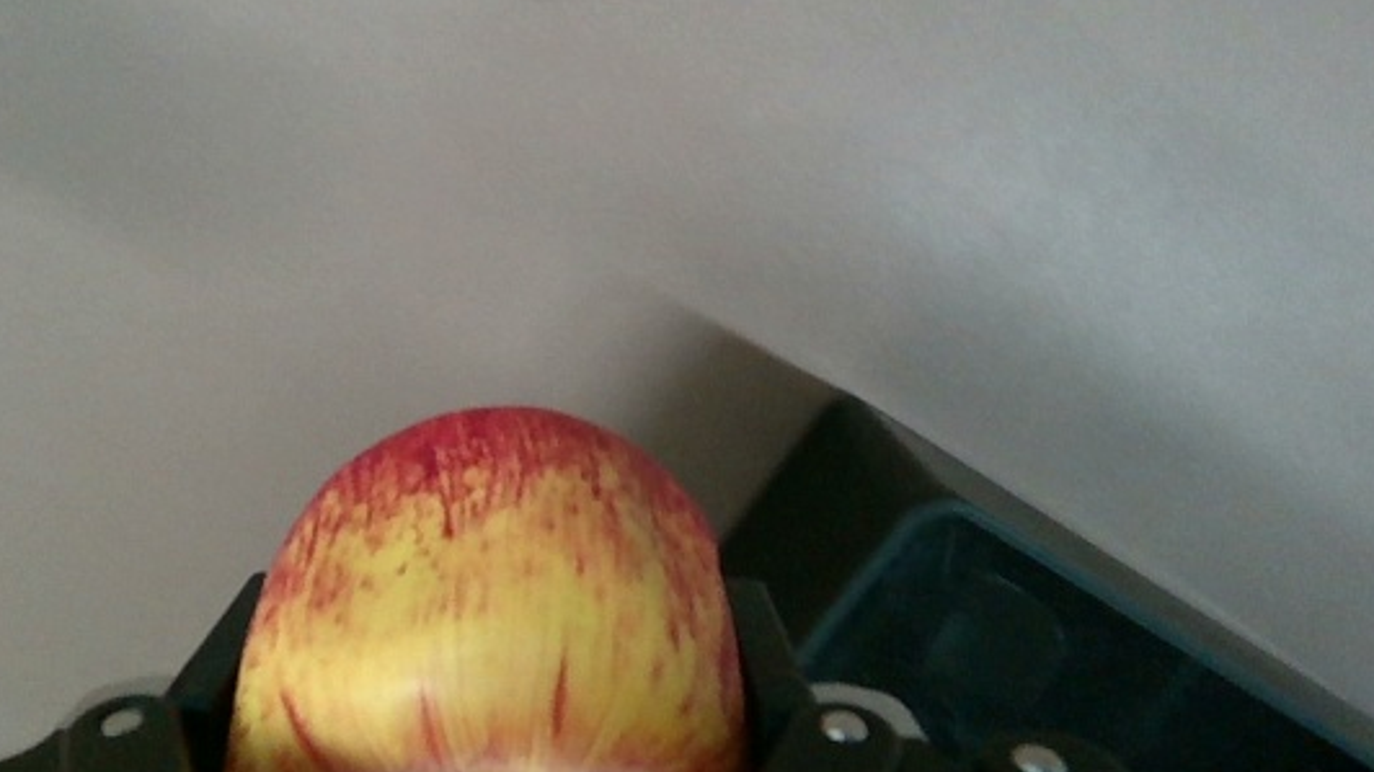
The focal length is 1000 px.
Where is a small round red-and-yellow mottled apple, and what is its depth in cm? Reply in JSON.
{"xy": [494, 688], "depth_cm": 10.7}
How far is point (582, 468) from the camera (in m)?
0.13
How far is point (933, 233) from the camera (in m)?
0.36
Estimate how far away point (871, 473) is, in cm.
30.9
